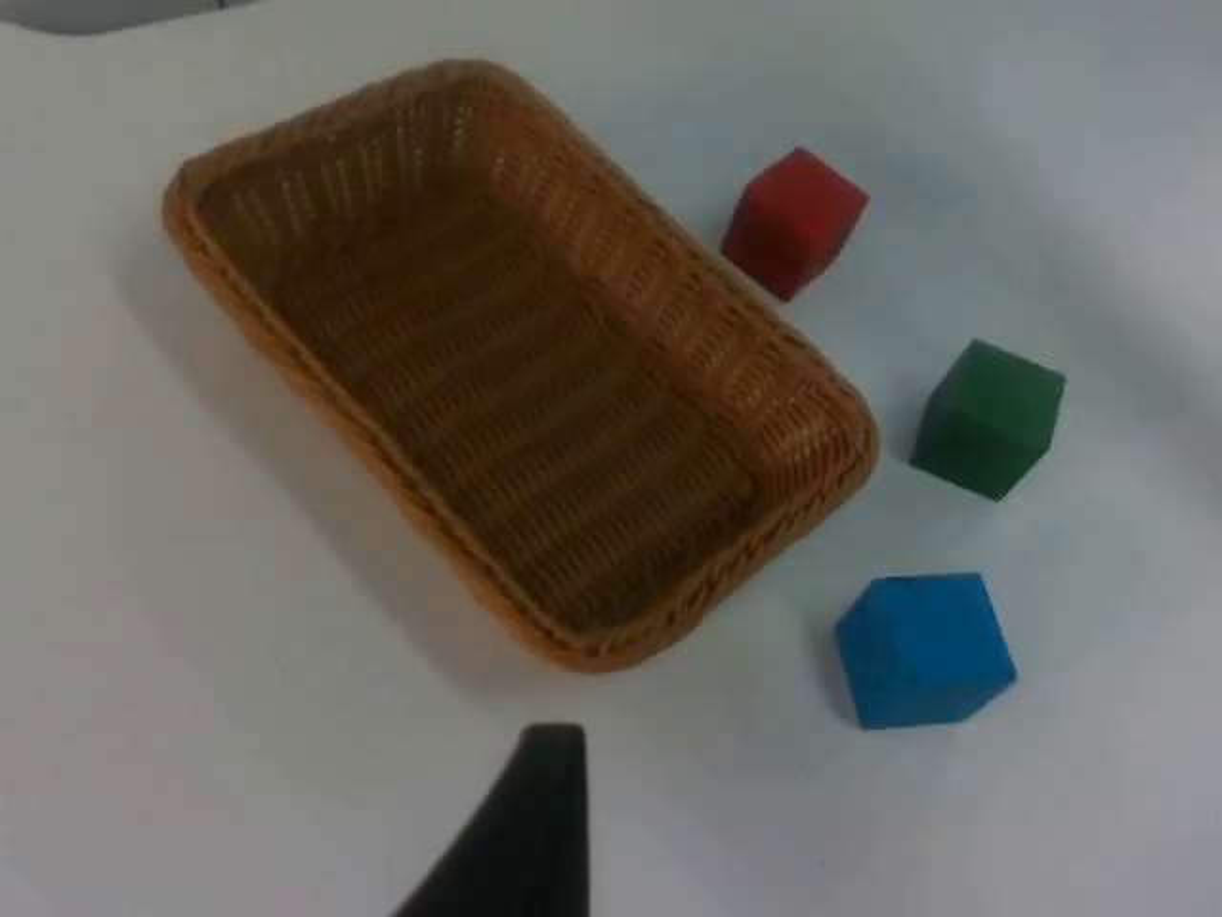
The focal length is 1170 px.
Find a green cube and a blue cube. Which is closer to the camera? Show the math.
Green cube: at (990, 415), depth ≈ 55.1 cm
Blue cube: at (927, 660), depth ≈ 47.4 cm
Compare the depths: 47.4 < 55.1
Closer: blue cube
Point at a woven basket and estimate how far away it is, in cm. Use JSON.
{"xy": [575, 400], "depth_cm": 55.4}
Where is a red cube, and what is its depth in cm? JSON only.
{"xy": [799, 209], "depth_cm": 59.8}
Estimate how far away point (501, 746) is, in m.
0.470
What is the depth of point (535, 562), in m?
0.504
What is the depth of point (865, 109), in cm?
73.4
